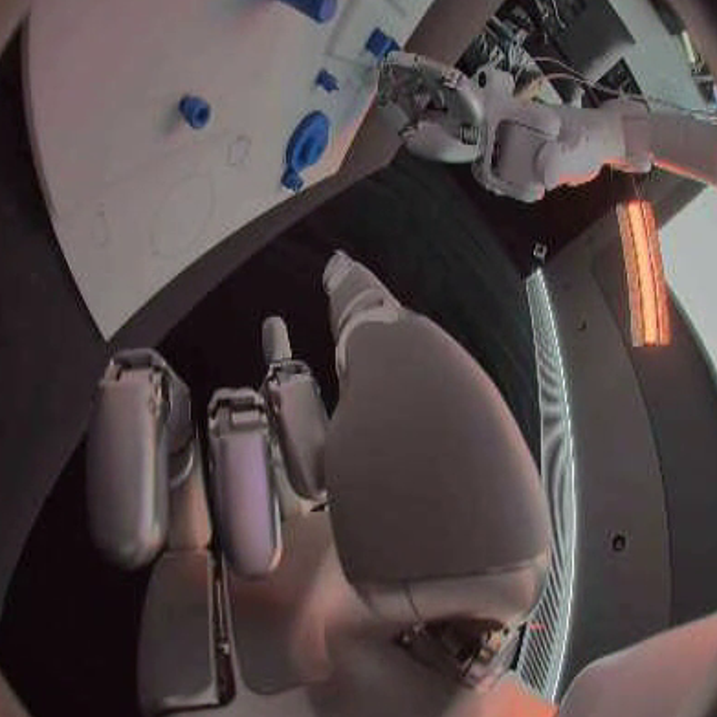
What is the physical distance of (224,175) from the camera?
0.167 m

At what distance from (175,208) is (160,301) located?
0.111 m

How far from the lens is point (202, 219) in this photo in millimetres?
179

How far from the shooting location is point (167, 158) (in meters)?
0.106

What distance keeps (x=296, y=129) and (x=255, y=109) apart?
7.2cm

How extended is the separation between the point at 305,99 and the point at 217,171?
10.2 cm

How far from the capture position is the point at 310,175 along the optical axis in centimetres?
31.7

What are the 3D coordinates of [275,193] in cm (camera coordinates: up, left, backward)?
(16.1, 9.9, -26.5)

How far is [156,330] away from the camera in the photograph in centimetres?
22.1

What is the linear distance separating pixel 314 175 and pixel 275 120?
0.164 meters

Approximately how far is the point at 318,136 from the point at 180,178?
0.157 metres

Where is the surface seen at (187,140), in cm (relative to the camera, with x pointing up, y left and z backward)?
(11.3, 10.7, -11.1)

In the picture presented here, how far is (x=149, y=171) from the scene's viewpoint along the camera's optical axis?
9.9 centimetres

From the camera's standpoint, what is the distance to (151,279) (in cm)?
16.0

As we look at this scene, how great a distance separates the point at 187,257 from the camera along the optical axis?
7.60 inches

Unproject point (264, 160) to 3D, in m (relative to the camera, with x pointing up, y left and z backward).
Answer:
(0.156, 0.090, -0.201)

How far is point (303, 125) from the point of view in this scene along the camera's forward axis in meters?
0.205
